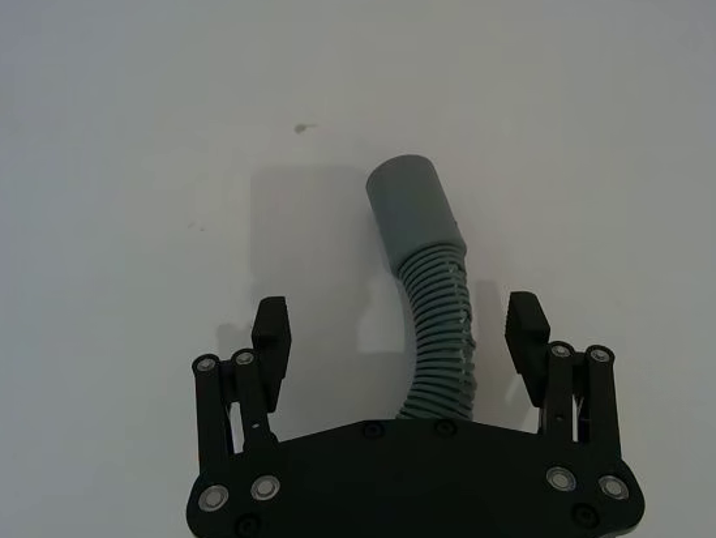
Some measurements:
what depth is the spot at pixel (612,140) at 0.222 meters
what depth is the spot at pixel (270,349) at 0.160 meters
what depth is the spot at pixel (93,109) at 0.238 meters
what depth is the spot at pixel (586,263) at 0.199 meters
what depth is the spot at pixel (423,9) at 0.256 meters
what depth is the spot at pixel (676,79) at 0.234 meters
Tell me how far into the scene the spot at pixel (399,336) sits, measured from the camera. 0.191 meters
Could you work out the distance between the spot at pixel (399,336) and the spot at pixel (270,349)? 0.053 meters
